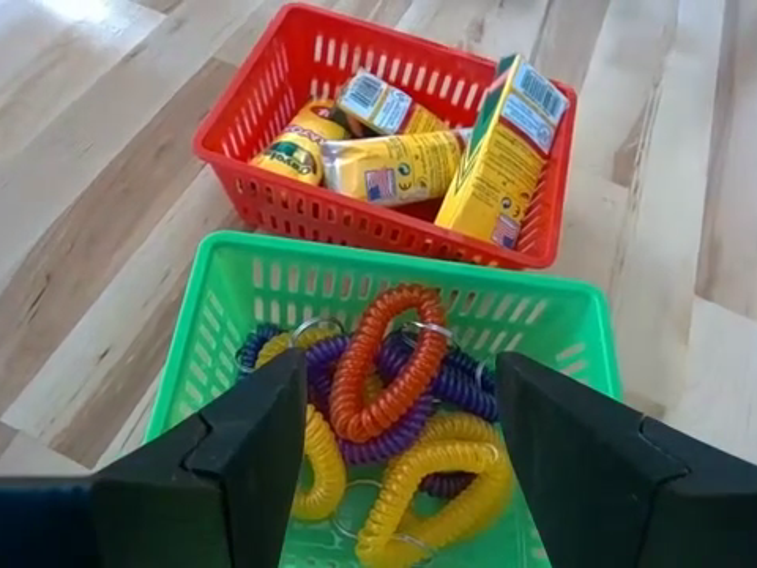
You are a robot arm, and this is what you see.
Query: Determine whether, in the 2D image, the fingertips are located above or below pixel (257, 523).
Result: above
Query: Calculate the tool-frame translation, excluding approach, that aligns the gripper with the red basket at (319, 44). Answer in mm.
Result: left 28 mm / up 84 mm
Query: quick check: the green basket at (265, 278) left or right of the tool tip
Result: left
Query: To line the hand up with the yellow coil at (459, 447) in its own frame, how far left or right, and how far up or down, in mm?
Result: right 27 mm / down 56 mm
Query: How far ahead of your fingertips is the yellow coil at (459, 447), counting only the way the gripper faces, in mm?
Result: approx. 50 mm
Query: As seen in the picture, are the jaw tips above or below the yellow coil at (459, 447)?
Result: above
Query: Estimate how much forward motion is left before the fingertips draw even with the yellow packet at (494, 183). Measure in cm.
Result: approx. 12.9 cm
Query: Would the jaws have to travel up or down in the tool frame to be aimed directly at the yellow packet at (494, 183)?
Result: up
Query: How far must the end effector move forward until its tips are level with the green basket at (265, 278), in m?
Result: approx. 0.095 m
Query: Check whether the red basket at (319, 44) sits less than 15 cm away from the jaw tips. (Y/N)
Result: N
